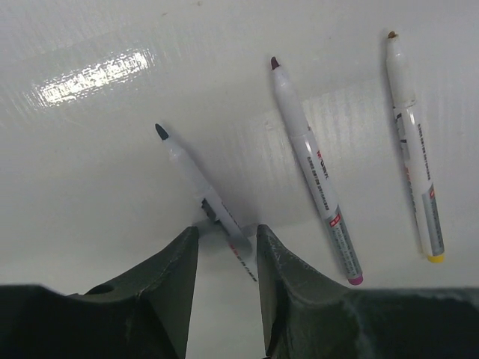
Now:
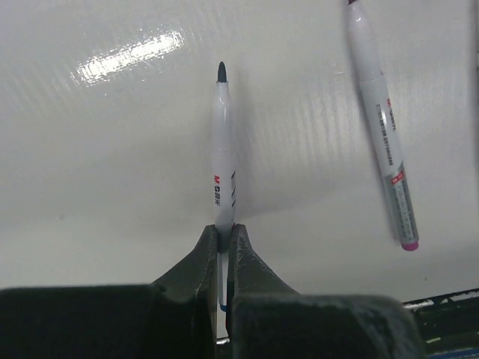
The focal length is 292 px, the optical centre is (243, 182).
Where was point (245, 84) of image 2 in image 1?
[183, 142]
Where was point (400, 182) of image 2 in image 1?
[337, 224]
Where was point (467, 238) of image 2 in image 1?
[407, 267]
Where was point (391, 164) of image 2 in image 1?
[327, 209]
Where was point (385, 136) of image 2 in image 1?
[318, 184]
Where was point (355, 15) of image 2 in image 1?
[279, 80]
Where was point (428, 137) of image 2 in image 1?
[360, 181]
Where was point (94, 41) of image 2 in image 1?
[27, 107]
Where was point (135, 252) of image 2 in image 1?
hidden
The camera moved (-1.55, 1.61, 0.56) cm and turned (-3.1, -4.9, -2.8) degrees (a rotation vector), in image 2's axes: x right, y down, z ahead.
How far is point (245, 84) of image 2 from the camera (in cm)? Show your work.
Same point in image 1: (183, 142)
Lens distortion: small
With the camera's turn undone = (183, 142) rotated by (3.1, 4.9, 2.8) degrees = (211, 124)
Parallax in y = 124 − 84 = 40 px
Pixels from centre = 124 − 182 = -58 px
Depth = (focal length × move down − pixels from centre × move ahead) / parallax = (292 × 1.61 − (-58) × 0.56) / 40 = (470.12 − (-32.48)) / 40 = 502.6 / 40 = 12.6 cm
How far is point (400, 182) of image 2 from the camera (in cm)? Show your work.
Same point in image 1: (337, 224)
Lens distortion: small
With the camera's turn undone = (337, 224) rotated by (3.1, 4.9, 2.8) degrees = (363, 214)
Parallax in x = 363 − 400 = -37 px
Pixels from centre = 363 − 243 = 120 px
Depth = (focal length × move right − pixels from centre × move ahead) / parallax = (292 × (-1.55) − 120 × 0.56) / (-37) = (-452.6 − 67.2) / (-37) = -519.8 / (-37) = 14.0 cm
